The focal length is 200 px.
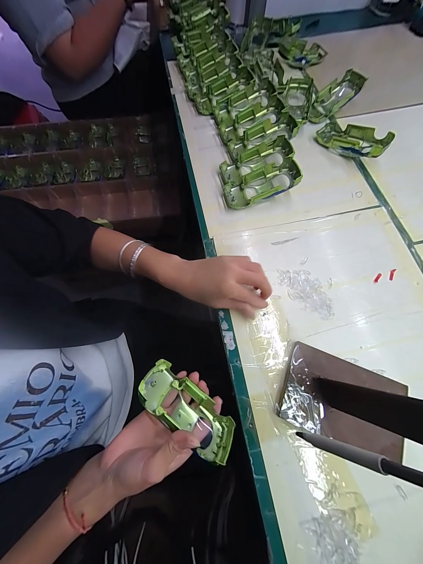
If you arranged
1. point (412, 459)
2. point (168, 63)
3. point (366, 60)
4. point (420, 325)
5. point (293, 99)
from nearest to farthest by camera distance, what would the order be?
point (412, 459) → point (420, 325) → point (293, 99) → point (168, 63) → point (366, 60)

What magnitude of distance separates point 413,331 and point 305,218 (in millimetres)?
236

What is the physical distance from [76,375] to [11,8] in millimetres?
953

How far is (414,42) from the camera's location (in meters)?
0.552

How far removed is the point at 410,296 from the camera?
0.316 meters

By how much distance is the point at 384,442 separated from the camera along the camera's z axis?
248 millimetres

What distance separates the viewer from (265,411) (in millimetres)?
268

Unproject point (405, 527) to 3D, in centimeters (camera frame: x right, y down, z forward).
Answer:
(21.8, 27.6, 22.9)

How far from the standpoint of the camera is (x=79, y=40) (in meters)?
0.633

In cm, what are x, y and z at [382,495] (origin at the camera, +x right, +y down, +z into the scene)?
(20.2, 25.1, 24.0)

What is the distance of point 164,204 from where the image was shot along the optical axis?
0.628 metres

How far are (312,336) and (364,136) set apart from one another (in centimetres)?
40.6

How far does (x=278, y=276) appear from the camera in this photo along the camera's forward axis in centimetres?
33.1

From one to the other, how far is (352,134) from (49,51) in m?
0.874

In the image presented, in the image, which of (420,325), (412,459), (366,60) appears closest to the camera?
(412,459)

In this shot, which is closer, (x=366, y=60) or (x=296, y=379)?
(x=296, y=379)

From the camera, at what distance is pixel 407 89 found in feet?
1.901

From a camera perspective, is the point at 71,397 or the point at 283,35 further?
the point at 283,35

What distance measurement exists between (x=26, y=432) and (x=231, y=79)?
0.673 metres

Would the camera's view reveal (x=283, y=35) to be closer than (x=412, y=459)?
No

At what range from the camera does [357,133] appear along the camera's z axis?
0.402m

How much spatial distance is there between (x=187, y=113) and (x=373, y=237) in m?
0.471

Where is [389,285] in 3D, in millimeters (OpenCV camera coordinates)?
(283, 6, 324)
